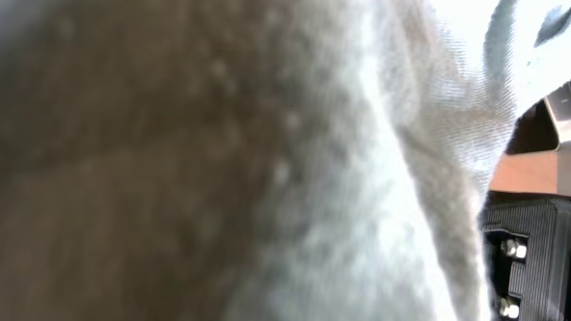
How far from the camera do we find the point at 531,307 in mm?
106

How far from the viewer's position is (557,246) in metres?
0.10

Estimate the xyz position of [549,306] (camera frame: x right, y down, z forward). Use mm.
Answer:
(87, 48, 103)

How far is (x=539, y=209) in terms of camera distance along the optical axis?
107 mm

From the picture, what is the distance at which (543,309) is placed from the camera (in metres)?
0.10

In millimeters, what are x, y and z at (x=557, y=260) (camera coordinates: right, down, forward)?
(90, 33, 104)

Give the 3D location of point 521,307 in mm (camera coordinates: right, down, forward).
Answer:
(81, 50, 108)

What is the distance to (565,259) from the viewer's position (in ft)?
0.34

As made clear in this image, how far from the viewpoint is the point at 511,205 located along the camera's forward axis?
0.11 meters

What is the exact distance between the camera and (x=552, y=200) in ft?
0.35

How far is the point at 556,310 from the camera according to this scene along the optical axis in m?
0.10

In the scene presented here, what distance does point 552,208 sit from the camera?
0.10 m
